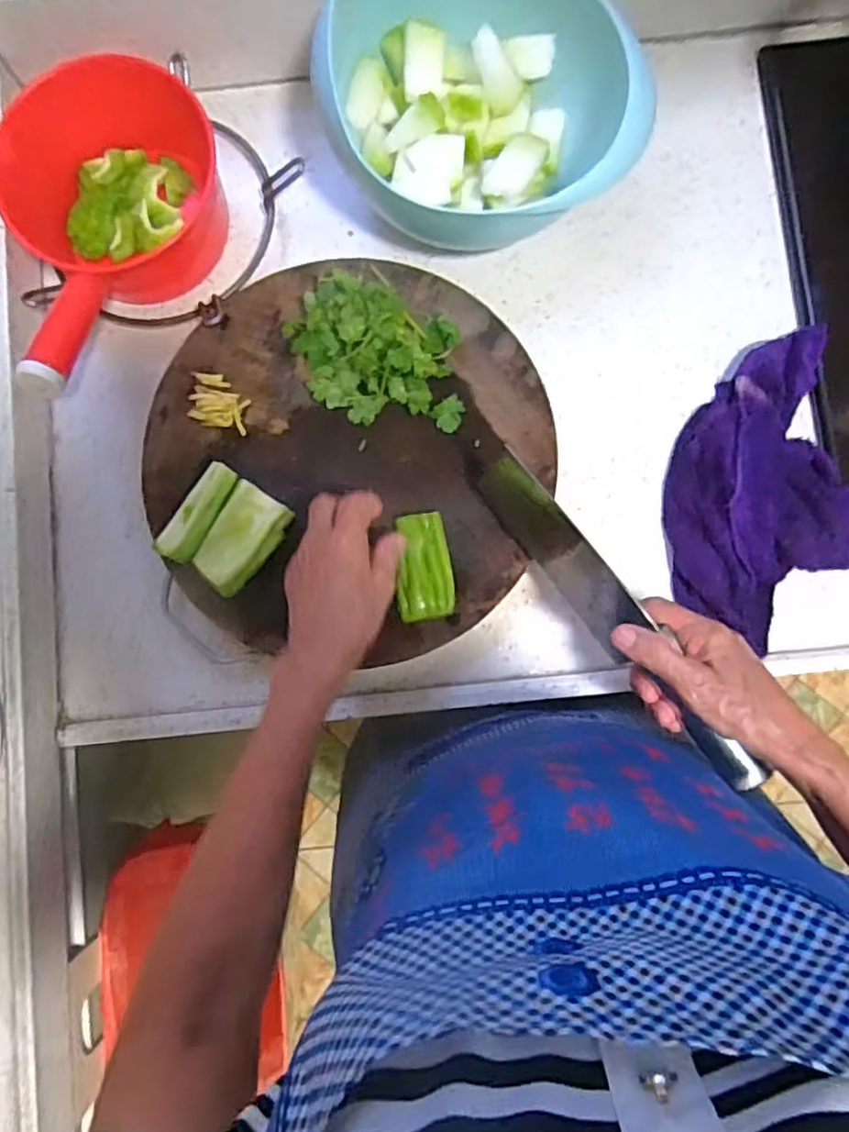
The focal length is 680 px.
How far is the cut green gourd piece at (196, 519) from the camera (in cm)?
50.5
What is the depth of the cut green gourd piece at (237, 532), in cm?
51.3
